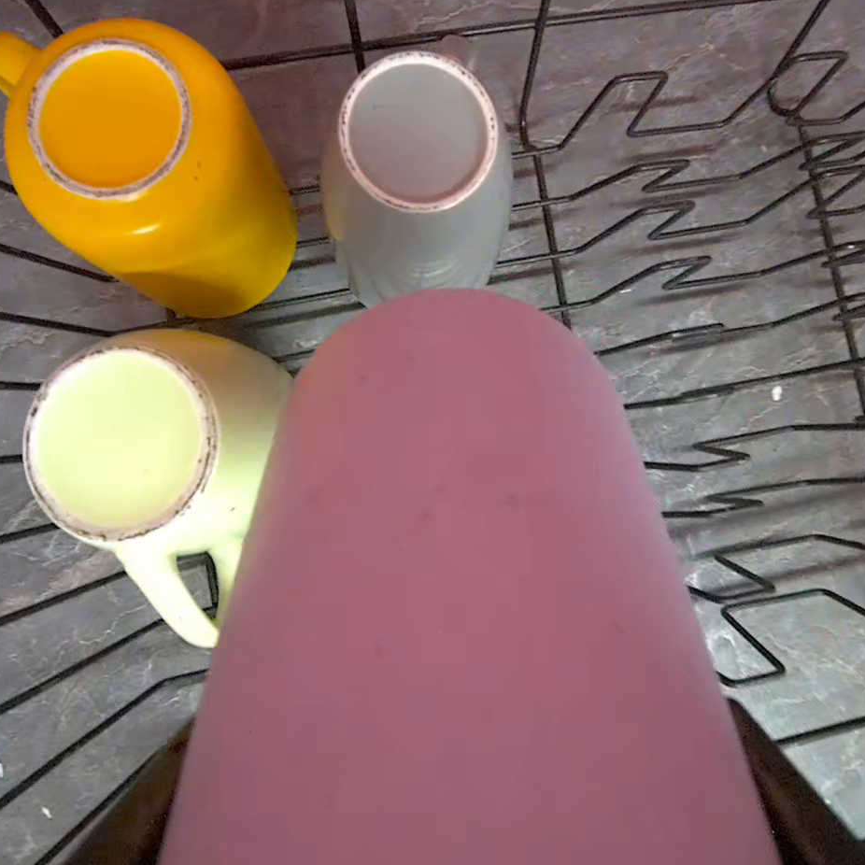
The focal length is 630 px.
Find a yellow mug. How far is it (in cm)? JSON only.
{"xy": [151, 196], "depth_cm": 20.2}
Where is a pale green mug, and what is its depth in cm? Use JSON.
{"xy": [142, 448], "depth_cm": 19.1}
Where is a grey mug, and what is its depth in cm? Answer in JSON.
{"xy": [422, 196], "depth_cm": 20.4}
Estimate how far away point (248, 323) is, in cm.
32.1
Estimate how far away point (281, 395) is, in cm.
25.8
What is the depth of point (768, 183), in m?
0.353
